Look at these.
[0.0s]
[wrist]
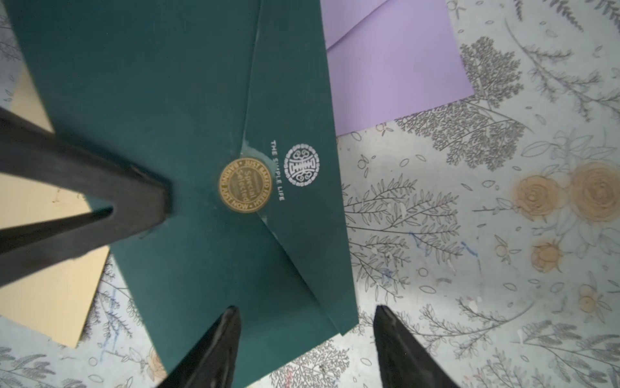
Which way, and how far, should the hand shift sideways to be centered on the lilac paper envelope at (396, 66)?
63 mm right

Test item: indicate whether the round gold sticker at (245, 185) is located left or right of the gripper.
left

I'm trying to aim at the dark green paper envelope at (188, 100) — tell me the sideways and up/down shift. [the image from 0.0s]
49 mm left / 80 mm up

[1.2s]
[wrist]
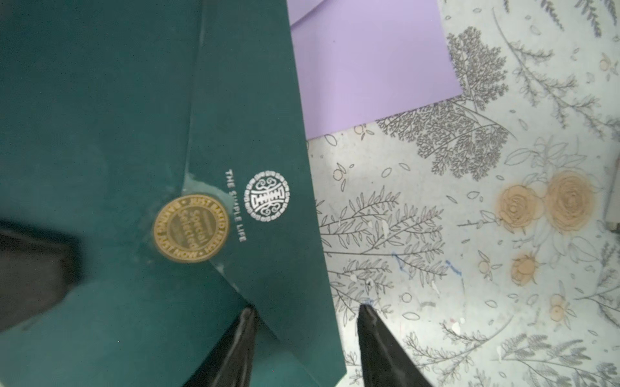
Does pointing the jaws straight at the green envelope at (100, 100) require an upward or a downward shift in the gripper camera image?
up

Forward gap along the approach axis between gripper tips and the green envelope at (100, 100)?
14 mm

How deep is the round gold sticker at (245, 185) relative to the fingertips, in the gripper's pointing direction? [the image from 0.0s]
30 mm

